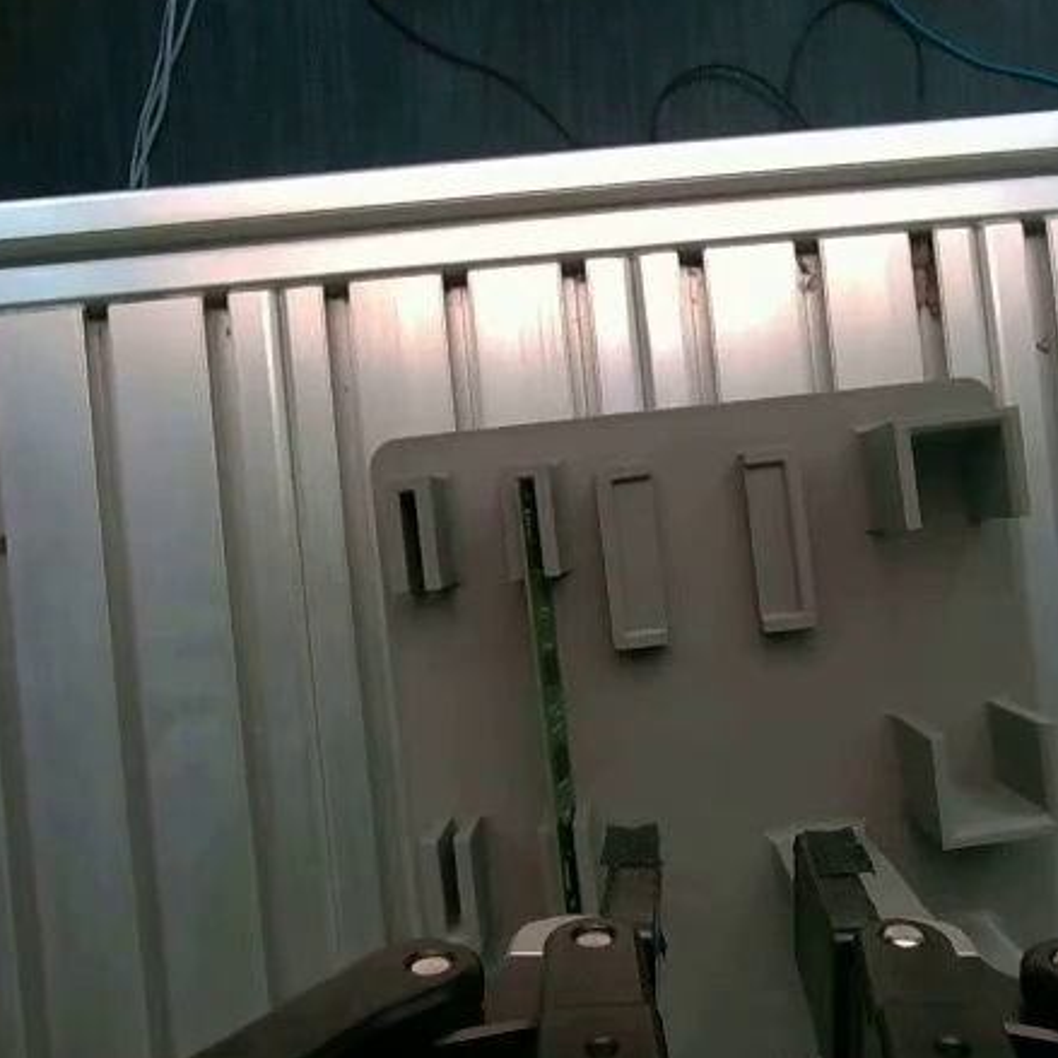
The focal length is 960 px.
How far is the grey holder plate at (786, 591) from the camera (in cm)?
31.4
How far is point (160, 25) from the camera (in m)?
1.15
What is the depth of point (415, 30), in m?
1.15
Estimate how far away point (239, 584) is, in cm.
31.6
